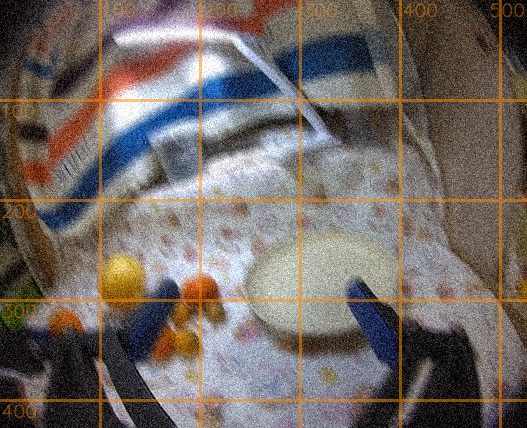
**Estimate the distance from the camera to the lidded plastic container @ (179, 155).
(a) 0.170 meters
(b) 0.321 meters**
(b) 0.321 meters

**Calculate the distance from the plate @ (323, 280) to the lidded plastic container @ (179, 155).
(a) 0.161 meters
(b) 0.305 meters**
(b) 0.305 meters

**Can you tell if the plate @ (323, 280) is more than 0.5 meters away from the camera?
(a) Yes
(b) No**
(b) No

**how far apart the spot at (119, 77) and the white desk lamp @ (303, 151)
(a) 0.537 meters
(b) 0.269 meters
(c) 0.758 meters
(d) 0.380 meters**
(d) 0.380 meters

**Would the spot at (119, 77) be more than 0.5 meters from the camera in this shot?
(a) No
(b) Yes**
(a) No

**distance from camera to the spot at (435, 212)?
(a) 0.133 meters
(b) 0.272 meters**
(b) 0.272 meters

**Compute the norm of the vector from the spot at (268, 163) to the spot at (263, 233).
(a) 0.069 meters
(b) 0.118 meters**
(b) 0.118 meters

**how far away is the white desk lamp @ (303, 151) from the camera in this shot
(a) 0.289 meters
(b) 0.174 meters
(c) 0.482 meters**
(a) 0.289 meters

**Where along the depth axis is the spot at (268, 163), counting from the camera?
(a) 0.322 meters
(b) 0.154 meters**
(a) 0.322 meters

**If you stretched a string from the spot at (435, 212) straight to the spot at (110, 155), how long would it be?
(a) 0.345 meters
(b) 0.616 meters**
(b) 0.616 meters

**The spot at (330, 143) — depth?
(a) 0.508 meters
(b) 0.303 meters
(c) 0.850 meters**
(b) 0.303 meters

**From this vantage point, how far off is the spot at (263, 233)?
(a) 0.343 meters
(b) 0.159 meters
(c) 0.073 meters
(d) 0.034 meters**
(a) 0.343 meters

